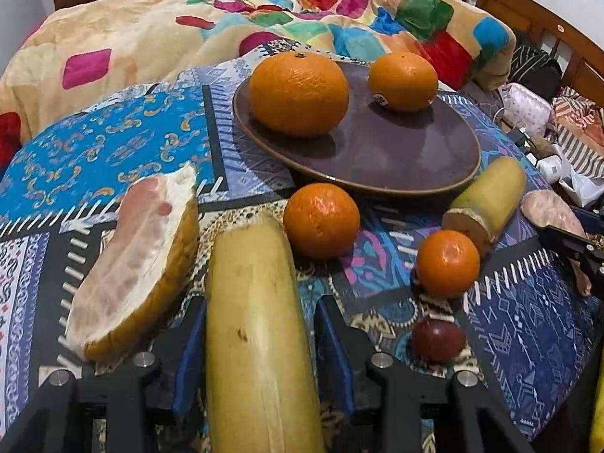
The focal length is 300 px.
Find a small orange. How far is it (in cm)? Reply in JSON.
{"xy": [320, 219], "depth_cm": 12.6}
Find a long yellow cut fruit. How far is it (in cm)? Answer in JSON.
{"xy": [262, 390], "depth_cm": 7.8}
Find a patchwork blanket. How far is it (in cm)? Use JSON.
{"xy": [88, 52], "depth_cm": 38.9}
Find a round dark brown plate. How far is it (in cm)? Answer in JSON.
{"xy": [427, 152], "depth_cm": 19.3}
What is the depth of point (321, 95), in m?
0.16
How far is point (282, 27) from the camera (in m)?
0.49
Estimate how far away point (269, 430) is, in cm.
6.8
